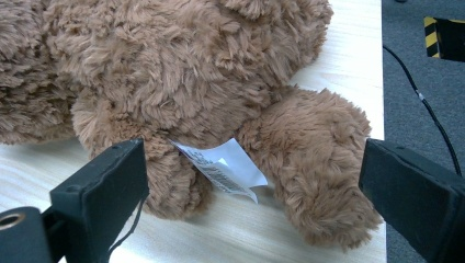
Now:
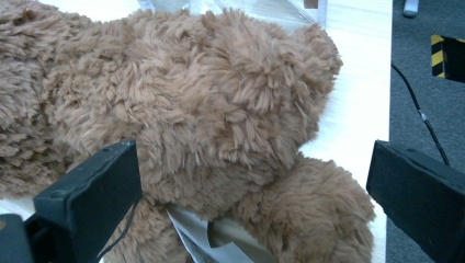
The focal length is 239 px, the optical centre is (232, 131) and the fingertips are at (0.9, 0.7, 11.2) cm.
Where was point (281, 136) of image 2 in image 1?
[274, 47]
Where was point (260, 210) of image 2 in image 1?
[260, 135]
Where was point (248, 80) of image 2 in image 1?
out of view
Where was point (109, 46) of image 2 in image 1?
out of view
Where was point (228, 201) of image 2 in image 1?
[228, 127]
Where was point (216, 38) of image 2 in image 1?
out of view
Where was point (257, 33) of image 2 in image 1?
out of view
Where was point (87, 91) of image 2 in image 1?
[86, 18]
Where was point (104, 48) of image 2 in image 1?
out of view
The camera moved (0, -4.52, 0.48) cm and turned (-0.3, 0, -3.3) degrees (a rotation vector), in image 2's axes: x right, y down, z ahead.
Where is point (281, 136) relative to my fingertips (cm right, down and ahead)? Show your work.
Match in image 1: (274, 47)
Lens distortion: small
Without the rotation = (274, 47) rotated by (0.3, 0, 3.3) degrees = (279, 48)
Parallax in y = 48 - 136 = -88 px
Pixels from centre = 48 - 131 = -83 px
Depth = (focal length × move down - pixels from centre × move ahead) / parallax = (239 × (-4.52) - (-83) × 0.48) / (-88) = (-1080.28 - (-39.84)) / (-88) = -1040.44 / (-88) = 11.8 cm
Right of the camera = (x - centre x) × depth / focal length = (281 - 232) × 11.8 / 239 = 2.4 cm
Down from the camera = (y - centre y) × depth / focal length = (136 - 131) × 11.8 / 239 = 0.2 cm
From the fingertips = (right, down, depth) - fingertips = (2.4, 0.2, 11.8) - (0.9, 0.7, 11.2) = (1.5, -0.5, 0.6) cm
Between the fingers? maybe
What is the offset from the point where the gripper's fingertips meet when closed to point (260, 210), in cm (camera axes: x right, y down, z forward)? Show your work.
Match in image 1: (260, 135)
Lens distortion: small
Without the rotation = (260, 135) rotated by (0.3, 0, 3.3) degrees = (260, 135)
Parallax in y = 135 - 210 = -75 px
Pixels from centre = 135 - 131 = 4 px
Depth = (focal length × move down - pixels from centre × move ahead) / parallax = (239 × (-4.52) - 4 × 0.48) / (-75) = (-1080.28 - 1.92) / (-75) = -1082.2 / (-75) = 14.4 cm
Right of the camera = (x - centre x) × depth / focal length = (260 - 232) × 14.4 / 239 = 1.7 cm
Down from the camera = (y - centre y) × depth / focal length = (210 - 131) × 14.4 / 239 = 4.8 cm
From the fingertips = (right, down, depth) - fingertips = (1.7, 4.8, 14.4) - (0.9, 0.7, 11.2) = (0.8, 4.1, 3.2) cm
Between the fingers? no
